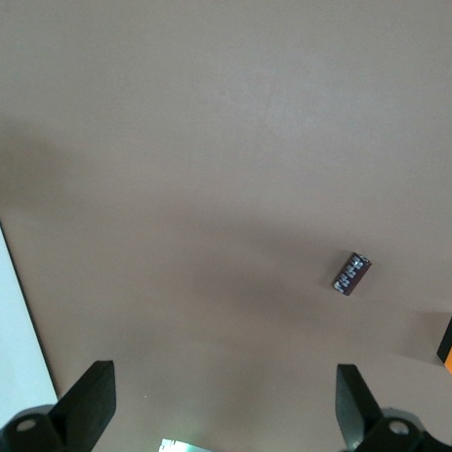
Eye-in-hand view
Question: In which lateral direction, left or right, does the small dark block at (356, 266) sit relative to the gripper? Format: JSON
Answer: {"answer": "right"}

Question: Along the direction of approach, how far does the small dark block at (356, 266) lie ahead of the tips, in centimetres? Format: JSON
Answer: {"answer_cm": 38.9}

